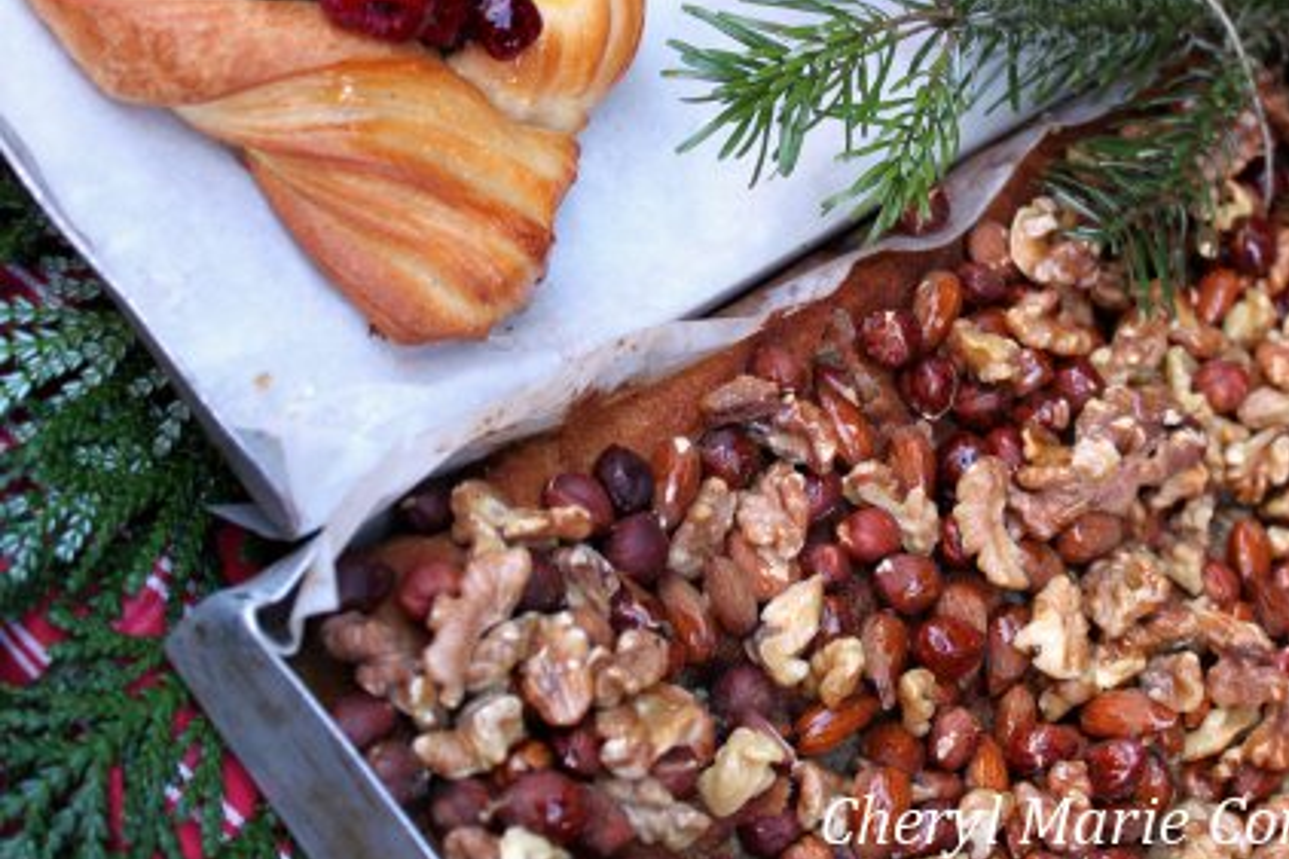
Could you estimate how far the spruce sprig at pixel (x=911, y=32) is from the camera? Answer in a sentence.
In this image, the depth of the spruce sprig at pixel (x=911, y=32) is roughly 53 centimetres.

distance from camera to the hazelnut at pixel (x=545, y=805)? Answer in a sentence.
The estimated depth of the hazelnut at pixel (x=545, y=805) from the camera is 47 centimetres.

